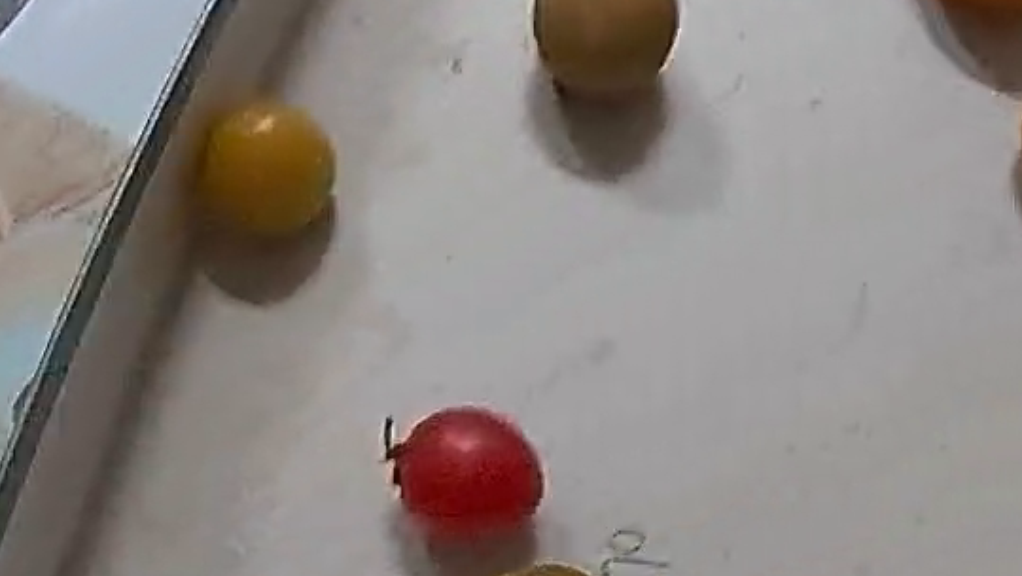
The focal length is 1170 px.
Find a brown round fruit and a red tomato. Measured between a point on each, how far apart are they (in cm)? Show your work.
Brown round fruit: pixel (600, 4), depth ≈ 18.3 cm
Red tomato: pixel (464, 467), depth ≈ 16.4 cm
Offset across the image ≈ 7.5 cm
Depth offset = 18.3 − 16.4 = 1.9 cm
Straight-line distance = √(offset across the image² + depth offset²) = √(7.5² + 1.9²) = 7.7 cm
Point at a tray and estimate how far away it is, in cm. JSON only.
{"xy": [1011, 501], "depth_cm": 18.7}
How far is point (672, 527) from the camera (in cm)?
18.0
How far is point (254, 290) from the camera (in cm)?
18.7
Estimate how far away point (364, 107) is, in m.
0.200
